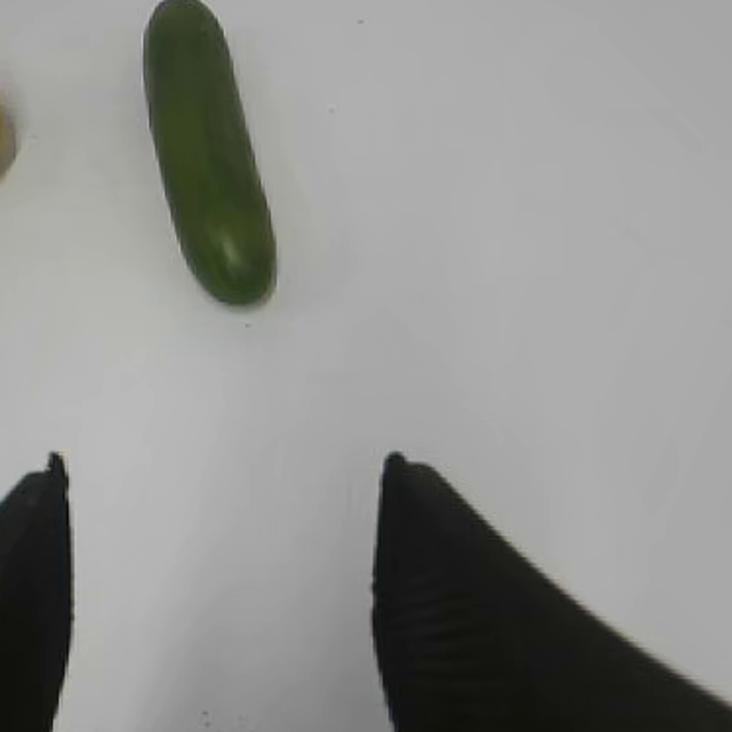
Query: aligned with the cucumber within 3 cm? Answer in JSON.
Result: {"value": false}
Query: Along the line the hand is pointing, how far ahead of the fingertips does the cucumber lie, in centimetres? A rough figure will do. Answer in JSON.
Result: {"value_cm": 27}
